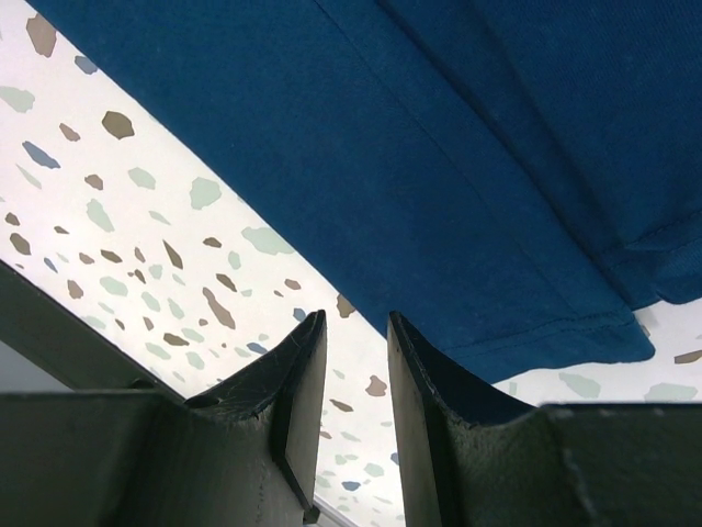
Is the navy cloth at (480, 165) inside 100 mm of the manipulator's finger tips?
yes
